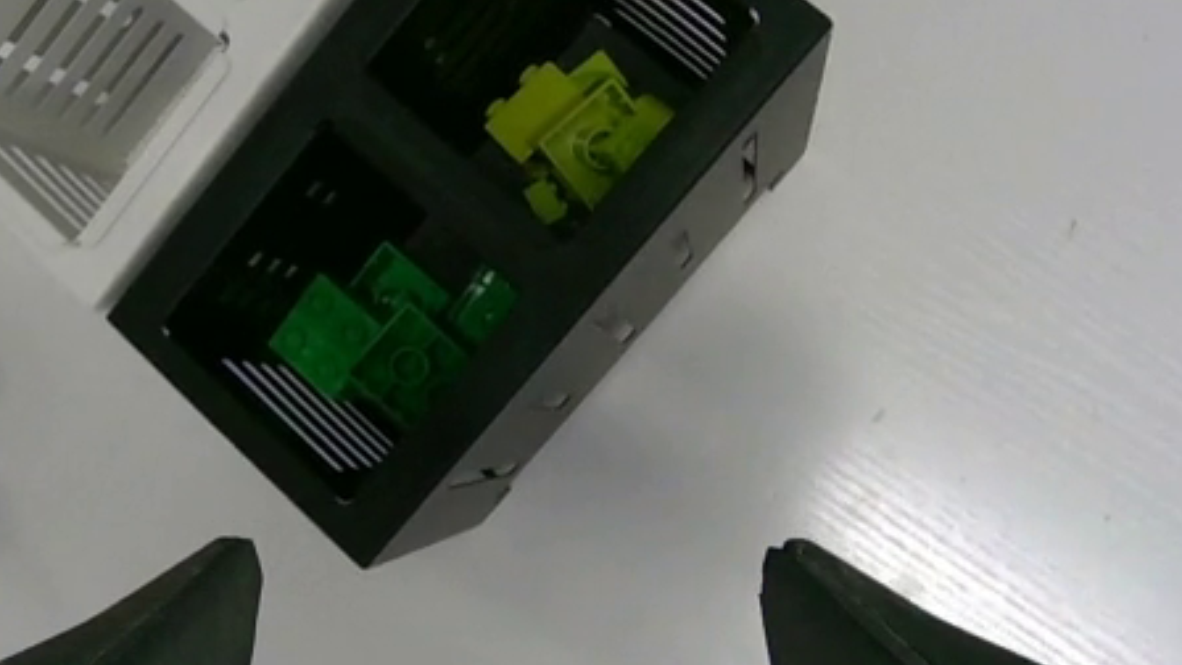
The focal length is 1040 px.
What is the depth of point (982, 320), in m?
0.373
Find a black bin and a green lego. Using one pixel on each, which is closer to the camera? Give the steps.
Black bin: at (571, 241), depth ~ 27.1 cm
Green lego: at (325, 339), depth ~ 34.8 cm
Depths: 27.1 < 34.8
Closer to the camera: black bin
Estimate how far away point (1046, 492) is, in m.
0.368
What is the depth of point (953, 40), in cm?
37.6
